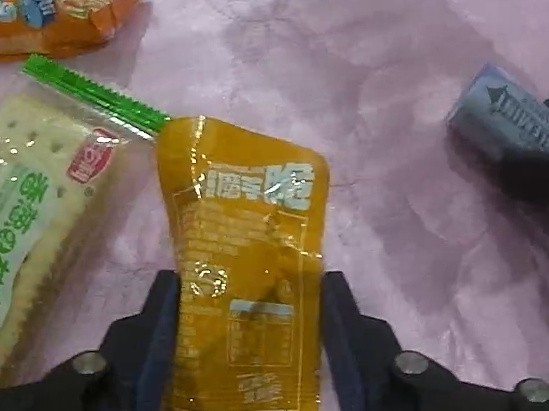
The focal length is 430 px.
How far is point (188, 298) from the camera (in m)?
0.11
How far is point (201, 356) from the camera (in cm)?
10.5
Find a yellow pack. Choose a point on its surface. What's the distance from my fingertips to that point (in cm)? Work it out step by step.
Where the fingertips would meet: at (247, 279), depth ≈ 13.1 cm
Yellow pack: at (246, 197), depth ≈ 12.0 cm
Ahead = object depth − fingertip depth = 12.0 − 13.1 = -1.1 cm
Right of the fingertips ≈ 0.0 cm
Down from the fingertips ≈ -2.6 cm
Straight-line distance = √(ahead² + right² + down²) = √((-1.1)² + 0.0² + (-2.6)²) = 2.8 cm
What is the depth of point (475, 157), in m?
0.13
